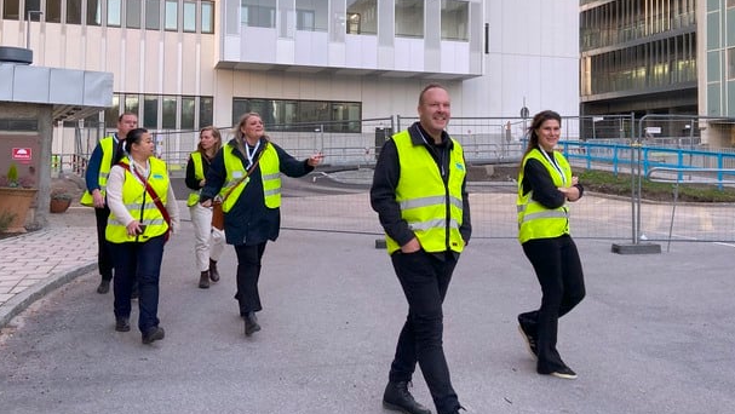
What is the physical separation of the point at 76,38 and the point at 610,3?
150 feet

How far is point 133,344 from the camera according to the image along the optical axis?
546 cm

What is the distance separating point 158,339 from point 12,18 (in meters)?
30.4

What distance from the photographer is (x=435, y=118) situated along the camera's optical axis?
3.72 metres

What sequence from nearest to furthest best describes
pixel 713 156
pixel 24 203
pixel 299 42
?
pixel 24 203
pixel 713 156
pixel 299 42

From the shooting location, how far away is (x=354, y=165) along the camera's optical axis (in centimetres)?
1329

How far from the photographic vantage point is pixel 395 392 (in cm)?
403

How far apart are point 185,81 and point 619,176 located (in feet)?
72.1

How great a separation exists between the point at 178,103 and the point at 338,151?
69.4ft

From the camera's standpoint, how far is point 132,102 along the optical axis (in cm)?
3204

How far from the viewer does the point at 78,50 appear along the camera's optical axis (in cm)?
3141

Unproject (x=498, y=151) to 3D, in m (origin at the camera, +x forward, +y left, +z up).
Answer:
(14.26, -2.73, 1.15)

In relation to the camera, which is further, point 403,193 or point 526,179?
point 526,179

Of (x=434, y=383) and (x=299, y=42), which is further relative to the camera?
(x=299, y=42)

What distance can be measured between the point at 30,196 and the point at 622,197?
12823 millimetres

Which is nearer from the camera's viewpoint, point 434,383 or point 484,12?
point 434,383

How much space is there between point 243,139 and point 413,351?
2566mm

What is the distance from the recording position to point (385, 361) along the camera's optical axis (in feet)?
16.6

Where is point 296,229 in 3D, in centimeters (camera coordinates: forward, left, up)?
(1250, 132, -41)

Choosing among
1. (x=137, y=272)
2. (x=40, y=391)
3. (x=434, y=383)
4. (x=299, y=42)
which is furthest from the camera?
(x=299, y=42)

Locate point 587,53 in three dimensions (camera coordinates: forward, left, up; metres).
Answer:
(62.04, -19.97, 13.88)

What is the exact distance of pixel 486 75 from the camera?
36.7m

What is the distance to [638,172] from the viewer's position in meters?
10.8
